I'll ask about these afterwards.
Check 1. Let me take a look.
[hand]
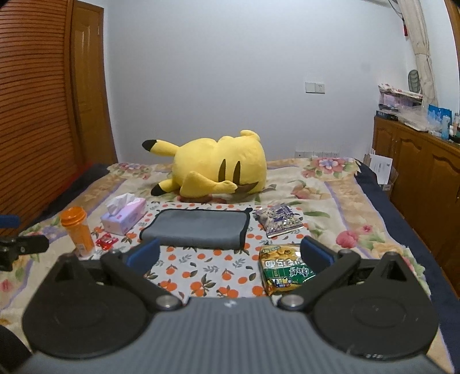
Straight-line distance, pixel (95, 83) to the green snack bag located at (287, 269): 2192 mm.
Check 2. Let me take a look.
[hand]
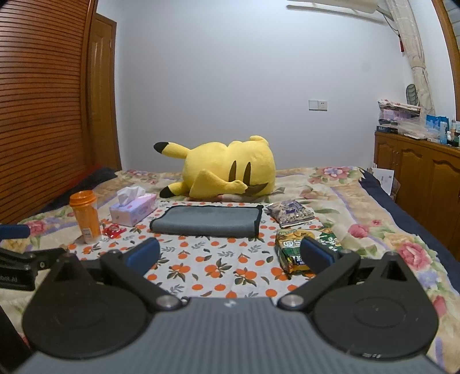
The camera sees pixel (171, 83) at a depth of 1795 mm.
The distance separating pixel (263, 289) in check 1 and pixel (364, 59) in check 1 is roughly 2000 mm.
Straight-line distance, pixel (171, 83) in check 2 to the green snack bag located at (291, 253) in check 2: 1924 mm.
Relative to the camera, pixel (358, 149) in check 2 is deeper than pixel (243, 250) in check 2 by 1252 mm.
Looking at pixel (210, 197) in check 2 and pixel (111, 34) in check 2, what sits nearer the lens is pixel (210, 197) in check 2.
